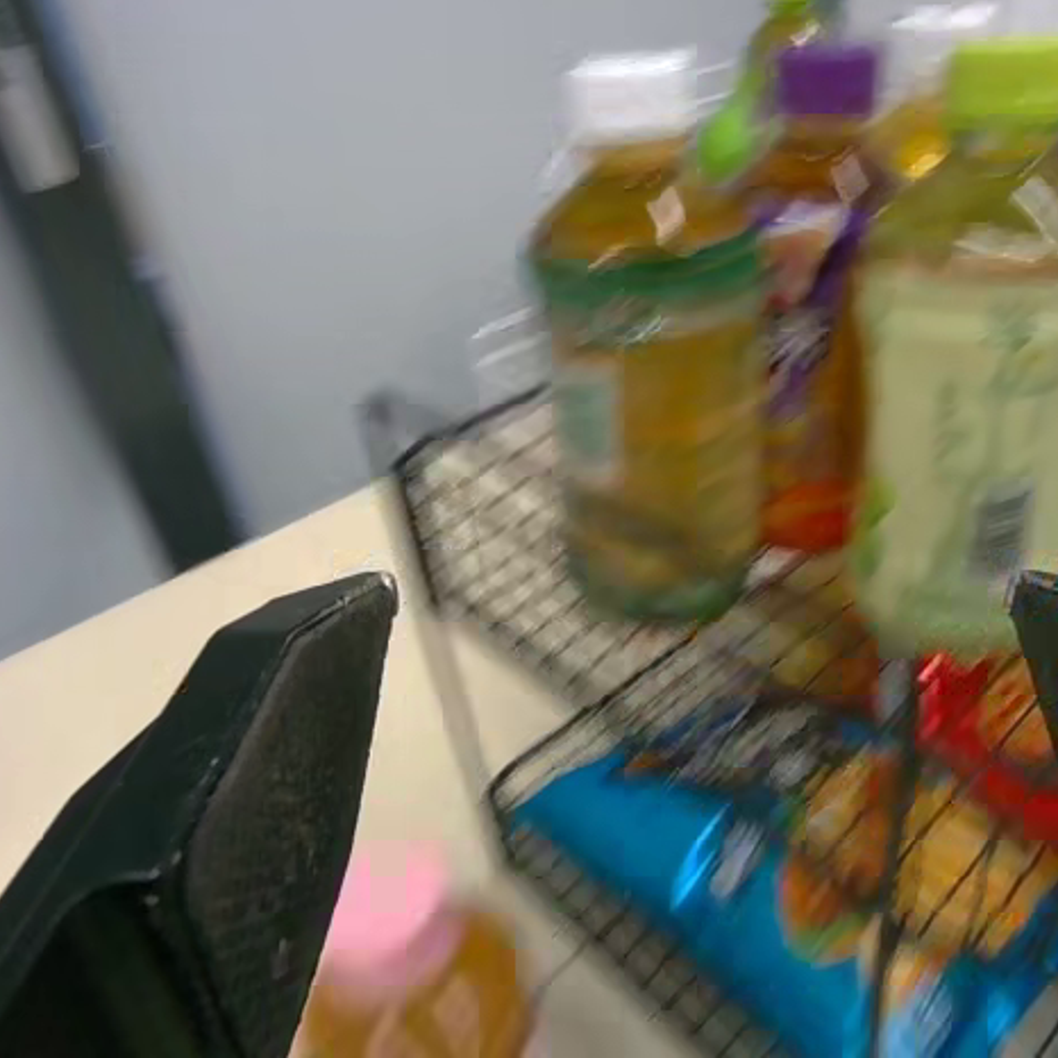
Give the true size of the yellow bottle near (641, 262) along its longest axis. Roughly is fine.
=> 15 centimeters
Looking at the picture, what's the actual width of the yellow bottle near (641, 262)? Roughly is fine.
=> 5 centimeters
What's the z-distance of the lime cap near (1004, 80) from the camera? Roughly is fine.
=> 19 centimeters
